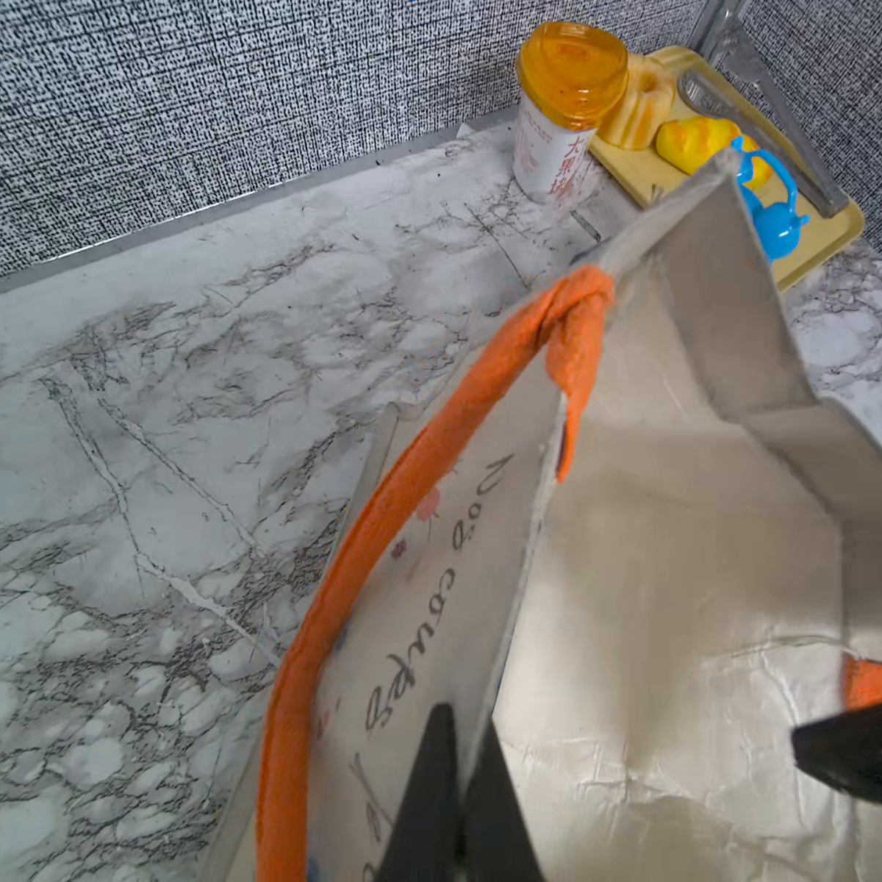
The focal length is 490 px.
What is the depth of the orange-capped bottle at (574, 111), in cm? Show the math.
True span ≈ 7.3 cm
Edges: (520, 110), (607, 113)
Span in the image = √((607 − 520)² + (113 − 110)²) = 87 px
Distance from the camera = focal length × true span / span in the image = 490 × 7.3 / 87 = 41.1 cm
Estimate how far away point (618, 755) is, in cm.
27.0
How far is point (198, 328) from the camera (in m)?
0.39
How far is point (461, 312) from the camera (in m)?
0.43
